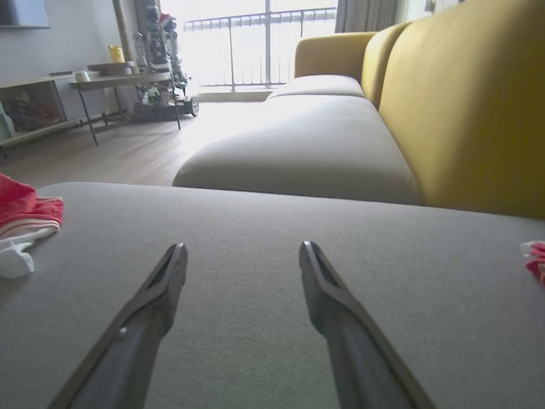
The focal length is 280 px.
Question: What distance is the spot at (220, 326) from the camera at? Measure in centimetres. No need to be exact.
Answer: 23 centimetres

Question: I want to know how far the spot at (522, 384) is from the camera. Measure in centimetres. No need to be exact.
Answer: 19 centimetres

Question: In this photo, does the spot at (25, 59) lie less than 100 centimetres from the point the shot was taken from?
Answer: no

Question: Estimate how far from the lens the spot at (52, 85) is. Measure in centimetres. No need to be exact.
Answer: 207 centimetres

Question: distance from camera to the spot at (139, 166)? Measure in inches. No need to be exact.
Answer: 66 inches

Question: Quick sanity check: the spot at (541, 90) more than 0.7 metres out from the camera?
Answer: no

